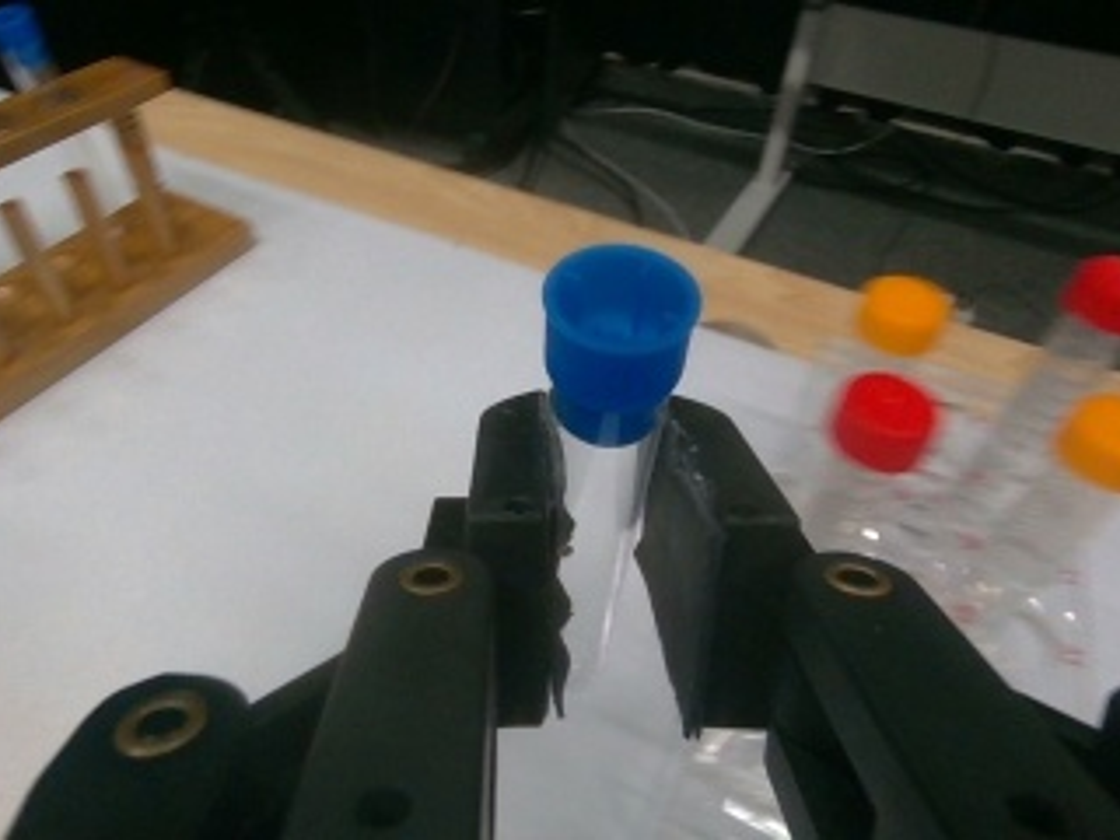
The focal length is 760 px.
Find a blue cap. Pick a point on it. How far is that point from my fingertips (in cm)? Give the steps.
Where the fingertips would meet: pixel (584, 463), depth ≈ 11.2 cm
Blue cap: pixel (621, 288), depth ≈ 6.7 cm
Forward = object depth − fingertip depth = 6.7 − 11.2 = -4.5 cm
Right of the fingertips ≈ 0.0 cm
Down from the fingertips ≈ -1.8 cm
Distance = √(forward² + right² + down²) = √((-4.5)² + 0.0² + (-1.8)²) = 4.8 cm
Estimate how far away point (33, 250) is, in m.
0.31
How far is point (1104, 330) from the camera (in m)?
0.19
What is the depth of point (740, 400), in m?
0.33
